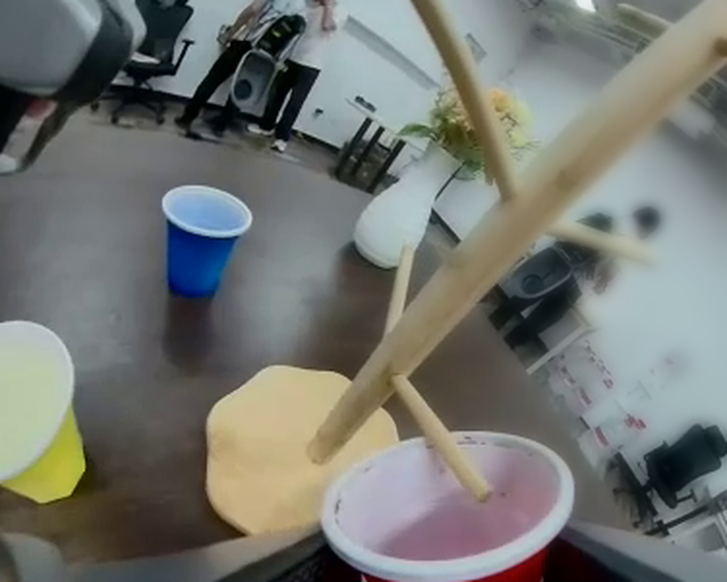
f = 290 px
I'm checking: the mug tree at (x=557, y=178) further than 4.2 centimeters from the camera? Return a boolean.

True

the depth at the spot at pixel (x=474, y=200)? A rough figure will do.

360 centimeters

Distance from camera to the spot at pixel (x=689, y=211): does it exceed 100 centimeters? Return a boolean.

True

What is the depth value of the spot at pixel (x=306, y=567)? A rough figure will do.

6 centimeters

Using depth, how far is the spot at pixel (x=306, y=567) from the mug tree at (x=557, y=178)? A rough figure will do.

13 centimeters

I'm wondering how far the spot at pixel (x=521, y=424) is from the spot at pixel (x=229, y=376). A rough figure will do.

37 centimeters

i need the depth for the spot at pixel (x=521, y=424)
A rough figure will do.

35 centimeters

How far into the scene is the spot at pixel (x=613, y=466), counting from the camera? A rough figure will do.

171 centimeters

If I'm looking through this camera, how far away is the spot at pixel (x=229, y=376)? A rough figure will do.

22 centimeters

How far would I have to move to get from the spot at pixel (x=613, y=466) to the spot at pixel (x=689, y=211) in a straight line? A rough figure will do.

265 centimeters

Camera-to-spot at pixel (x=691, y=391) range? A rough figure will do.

145 centimeters

